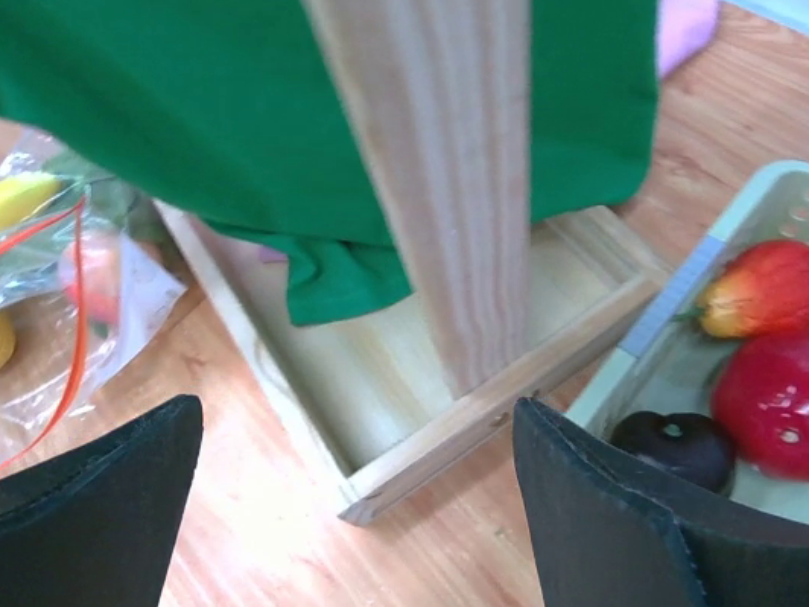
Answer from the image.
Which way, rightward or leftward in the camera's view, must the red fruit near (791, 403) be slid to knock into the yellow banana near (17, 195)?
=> Leftward
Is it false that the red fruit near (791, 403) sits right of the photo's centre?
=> No
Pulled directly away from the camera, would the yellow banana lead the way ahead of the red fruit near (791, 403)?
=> Yes
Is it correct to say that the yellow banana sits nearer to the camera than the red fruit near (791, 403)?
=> No
